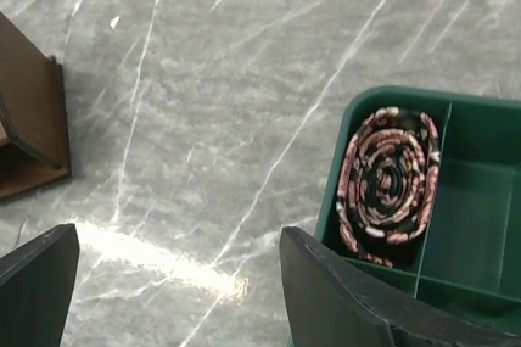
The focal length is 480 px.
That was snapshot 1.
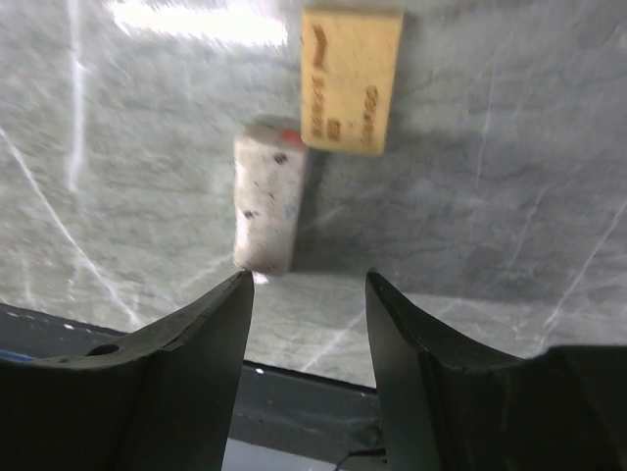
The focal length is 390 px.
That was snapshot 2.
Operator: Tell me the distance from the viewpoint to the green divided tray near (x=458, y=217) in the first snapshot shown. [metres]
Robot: 0.357 m
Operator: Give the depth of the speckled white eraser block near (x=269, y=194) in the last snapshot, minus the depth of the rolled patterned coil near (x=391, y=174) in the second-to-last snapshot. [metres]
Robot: -0.231 m
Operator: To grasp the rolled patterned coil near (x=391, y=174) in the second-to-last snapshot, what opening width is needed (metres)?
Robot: 0.060 m
